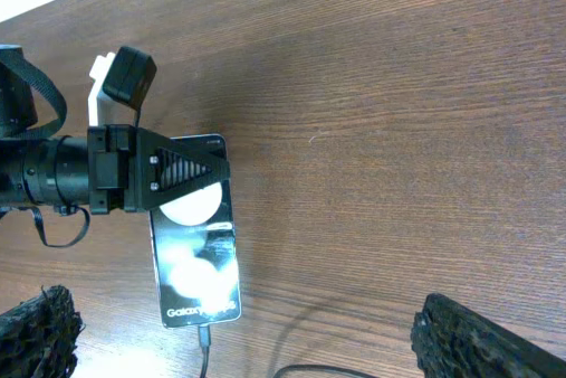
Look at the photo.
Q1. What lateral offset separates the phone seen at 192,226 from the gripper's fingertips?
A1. 0.05m to the left or so.

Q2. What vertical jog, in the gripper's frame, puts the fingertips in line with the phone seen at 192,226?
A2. The gripper should go 0.11m down.

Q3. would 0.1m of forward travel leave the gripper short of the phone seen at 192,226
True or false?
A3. true

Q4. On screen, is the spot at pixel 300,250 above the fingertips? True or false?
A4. True.

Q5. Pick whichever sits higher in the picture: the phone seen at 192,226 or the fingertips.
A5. The phone seen at 192,226 is higher in the picture.

